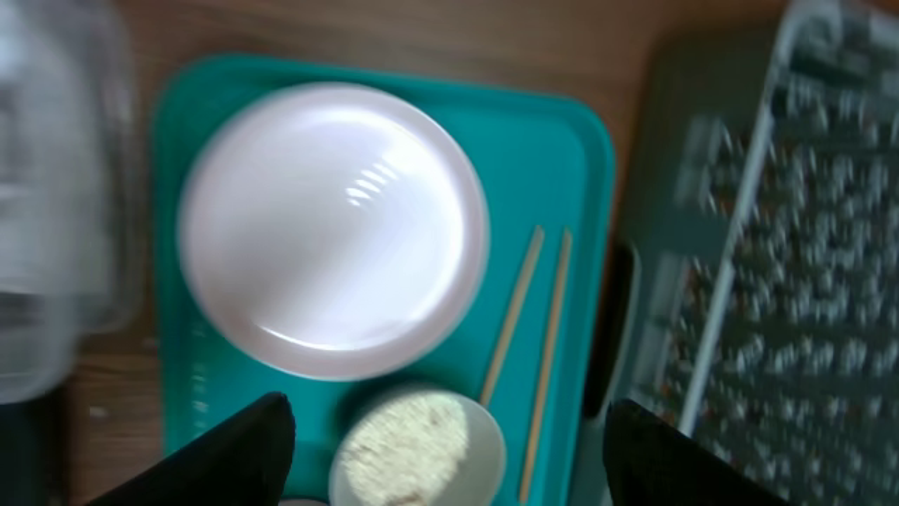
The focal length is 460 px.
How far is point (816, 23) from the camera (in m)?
0.279
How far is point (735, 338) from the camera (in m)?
0.424
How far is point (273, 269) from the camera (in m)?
0.297
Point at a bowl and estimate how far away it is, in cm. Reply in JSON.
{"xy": [332, 218], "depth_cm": 30.3}
